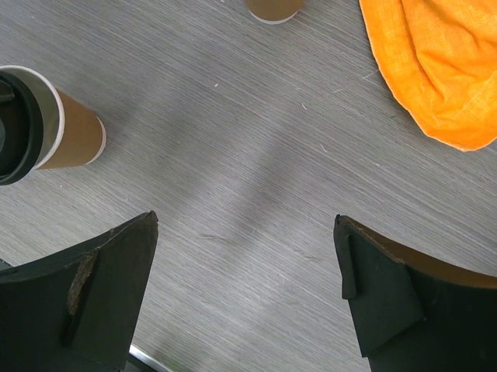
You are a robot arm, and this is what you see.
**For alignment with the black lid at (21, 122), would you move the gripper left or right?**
left

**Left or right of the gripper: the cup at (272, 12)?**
right

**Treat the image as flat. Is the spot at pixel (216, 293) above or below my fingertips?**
below

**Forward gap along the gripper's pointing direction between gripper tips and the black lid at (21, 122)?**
approximately 9.1 cm

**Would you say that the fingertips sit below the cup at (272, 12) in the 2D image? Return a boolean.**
true

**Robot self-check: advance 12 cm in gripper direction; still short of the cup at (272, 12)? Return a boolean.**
true

